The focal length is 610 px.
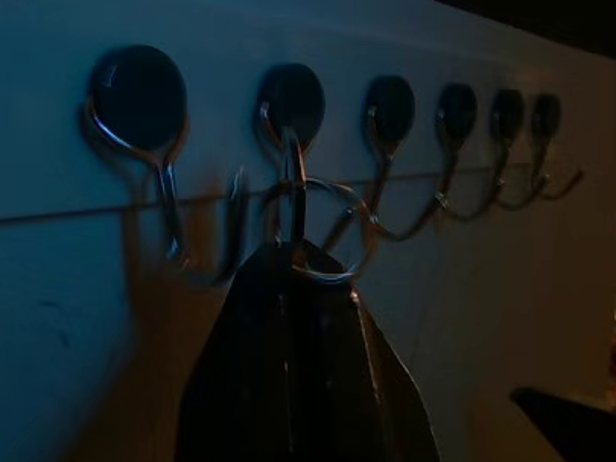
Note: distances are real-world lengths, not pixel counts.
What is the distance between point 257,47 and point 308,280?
6.3cm

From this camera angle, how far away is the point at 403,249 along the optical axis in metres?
0.194

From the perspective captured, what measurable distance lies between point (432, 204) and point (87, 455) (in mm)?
132

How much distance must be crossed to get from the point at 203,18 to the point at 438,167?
108mm

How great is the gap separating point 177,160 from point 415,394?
0.214 feet

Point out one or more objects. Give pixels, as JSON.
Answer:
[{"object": "metal ring", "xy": [318, 228]}]

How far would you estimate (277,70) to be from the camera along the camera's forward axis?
134mm

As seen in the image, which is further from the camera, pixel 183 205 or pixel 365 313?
pixel 183 205

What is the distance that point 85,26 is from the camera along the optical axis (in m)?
0.098

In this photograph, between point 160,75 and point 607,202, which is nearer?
point 160,75

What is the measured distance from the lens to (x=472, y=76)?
0.212 metres

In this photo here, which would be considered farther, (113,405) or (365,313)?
(113,405)

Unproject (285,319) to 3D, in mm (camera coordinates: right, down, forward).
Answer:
(-3, 12, 86)

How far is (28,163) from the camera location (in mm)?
94

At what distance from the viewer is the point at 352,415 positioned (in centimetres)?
7.3

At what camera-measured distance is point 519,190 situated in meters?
0.258

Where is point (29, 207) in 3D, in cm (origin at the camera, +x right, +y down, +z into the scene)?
(-4.6, -0.4, 9.6)

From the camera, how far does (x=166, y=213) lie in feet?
0.389
